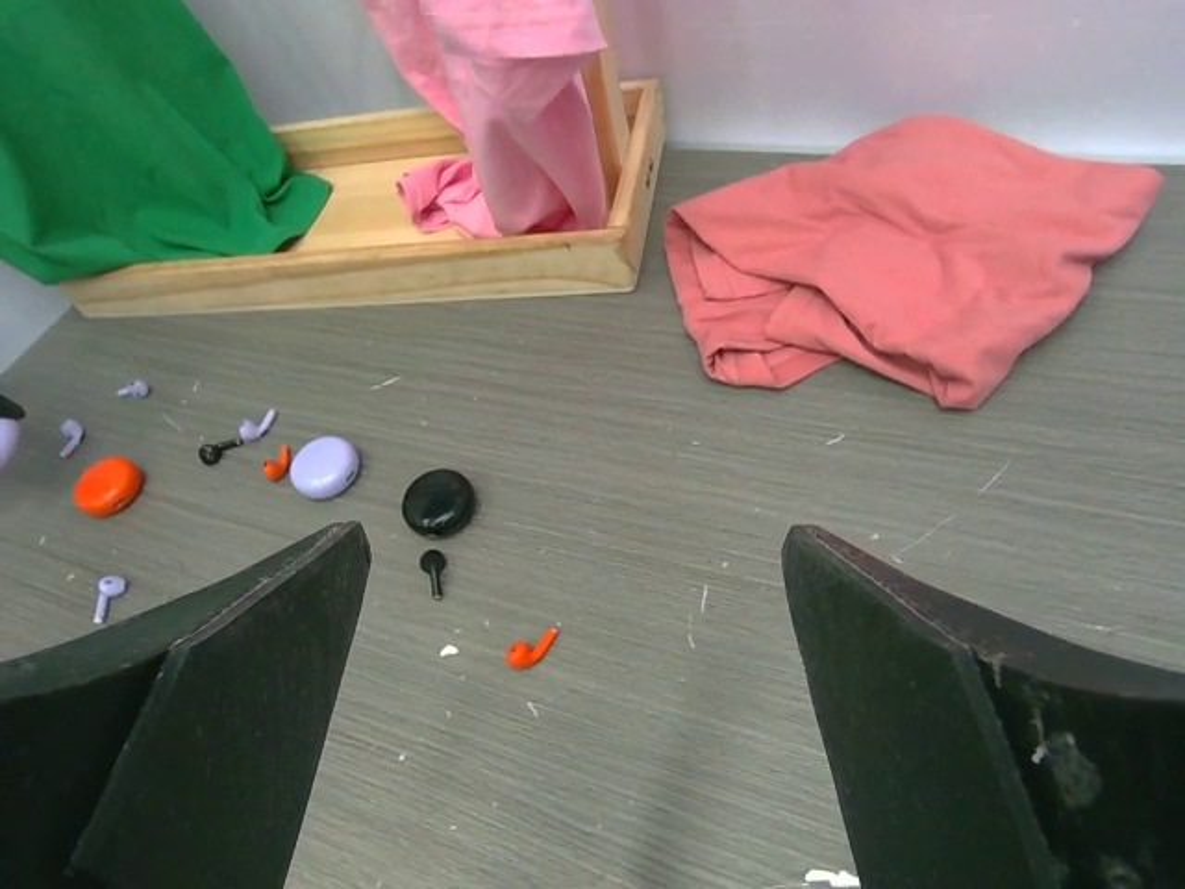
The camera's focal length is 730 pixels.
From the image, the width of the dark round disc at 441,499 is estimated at 1.8 in.
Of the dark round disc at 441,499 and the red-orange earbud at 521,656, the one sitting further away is the dark round disc.
